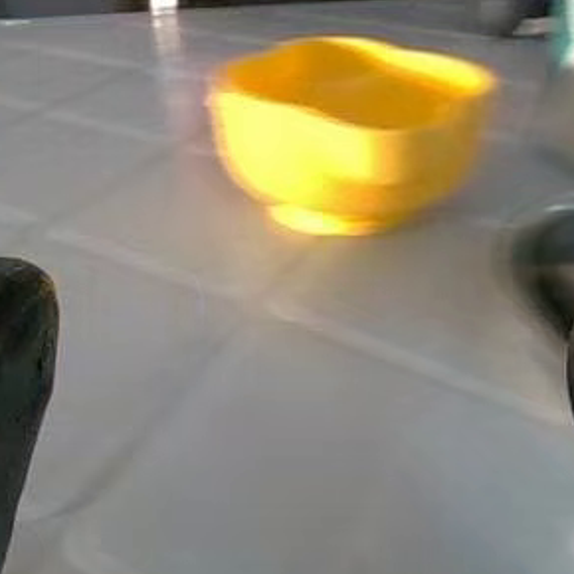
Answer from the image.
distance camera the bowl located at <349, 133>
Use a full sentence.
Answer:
The range from the camera to the bowl located at <349, 133> is 26.2 cm.
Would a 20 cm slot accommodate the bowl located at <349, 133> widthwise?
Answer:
yes
